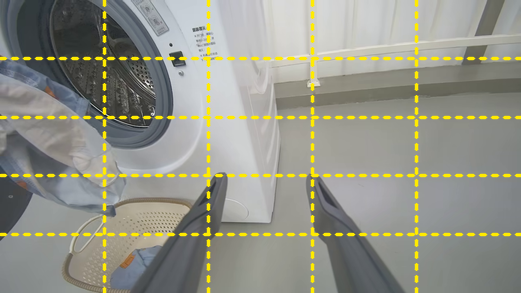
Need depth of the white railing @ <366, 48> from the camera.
97.9 cm
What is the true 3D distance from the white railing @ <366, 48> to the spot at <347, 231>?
115.0 cm
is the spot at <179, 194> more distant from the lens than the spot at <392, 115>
no
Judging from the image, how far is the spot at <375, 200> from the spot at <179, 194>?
52.1 cm
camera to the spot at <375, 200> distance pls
55.0 cm
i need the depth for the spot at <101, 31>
51.7 cm
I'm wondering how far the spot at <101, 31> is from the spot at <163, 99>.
36.2 cm
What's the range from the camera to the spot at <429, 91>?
93.4 cm
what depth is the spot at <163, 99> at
35.9 cm
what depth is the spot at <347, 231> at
7.0 cm
